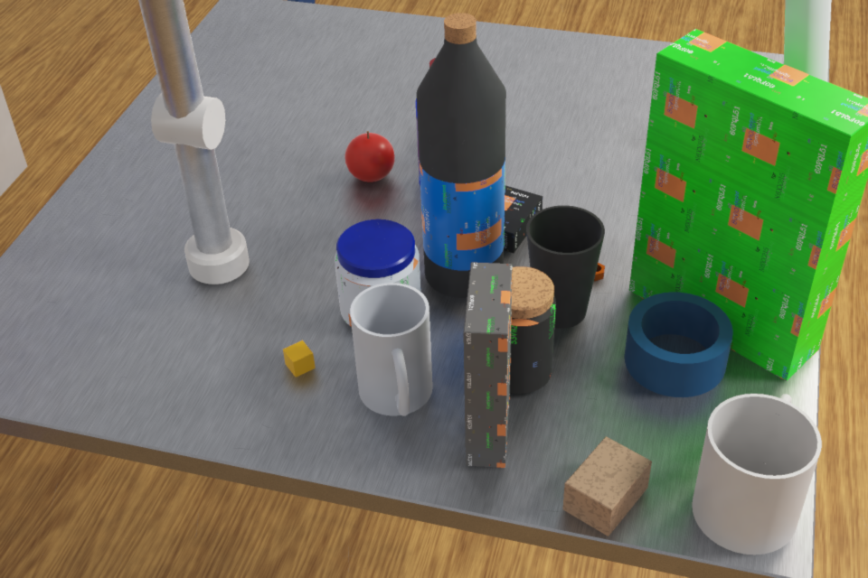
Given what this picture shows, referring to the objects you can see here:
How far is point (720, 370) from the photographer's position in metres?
1.104

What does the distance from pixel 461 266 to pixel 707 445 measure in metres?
0.357

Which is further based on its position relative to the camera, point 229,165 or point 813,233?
point 229,165

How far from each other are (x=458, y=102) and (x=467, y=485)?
359 mm

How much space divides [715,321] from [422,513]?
35.0 centimetres

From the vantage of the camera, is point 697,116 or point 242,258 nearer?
point 697,116

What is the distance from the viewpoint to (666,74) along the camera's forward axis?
3.382ft

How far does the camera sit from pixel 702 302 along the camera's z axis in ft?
3.729

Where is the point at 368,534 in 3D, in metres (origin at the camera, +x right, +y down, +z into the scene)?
(-0.115, 0.430, 1.971)

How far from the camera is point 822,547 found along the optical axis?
1923mm

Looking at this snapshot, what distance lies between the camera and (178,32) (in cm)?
105.5

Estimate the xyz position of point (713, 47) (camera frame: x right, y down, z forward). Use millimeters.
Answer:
(256, -221, 1030)

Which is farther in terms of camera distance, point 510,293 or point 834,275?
point 834,275

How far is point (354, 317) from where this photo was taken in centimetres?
106.7

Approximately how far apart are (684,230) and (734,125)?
14.4 cm

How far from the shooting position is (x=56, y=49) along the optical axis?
325.6 centimetres

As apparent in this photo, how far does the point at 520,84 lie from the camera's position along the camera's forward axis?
5.052 ft

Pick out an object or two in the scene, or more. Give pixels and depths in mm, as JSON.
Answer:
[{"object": "box", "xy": [487, 363], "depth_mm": 956}, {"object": "cube", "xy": [298, 358], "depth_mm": 1130}]
